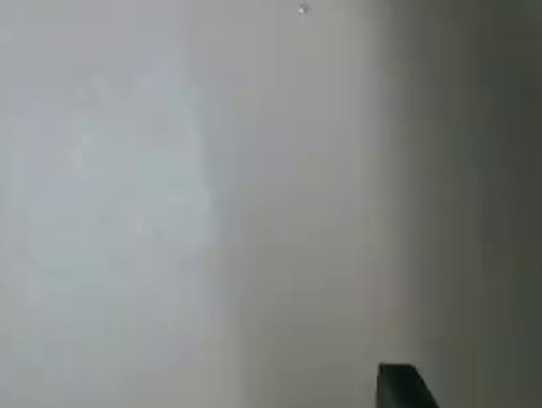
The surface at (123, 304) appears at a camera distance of 645 millimetres.
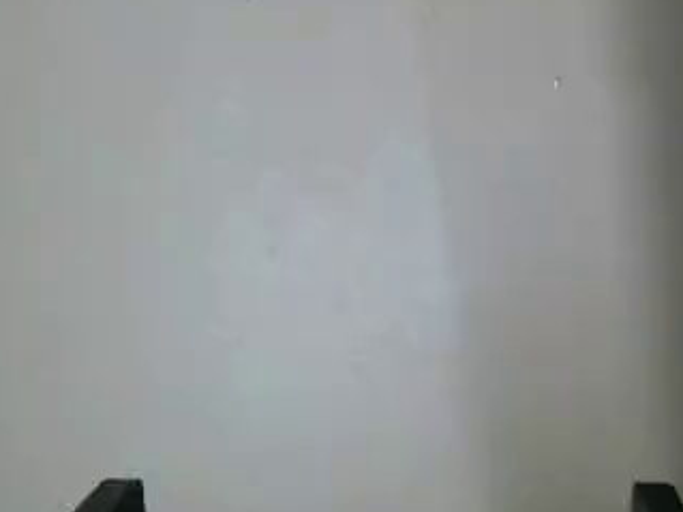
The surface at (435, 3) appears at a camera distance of 558 millimetres.
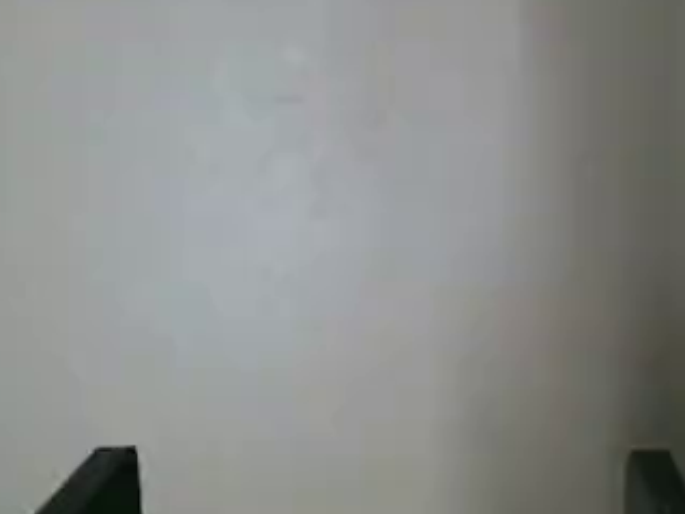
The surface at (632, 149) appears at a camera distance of 541 millimetres.
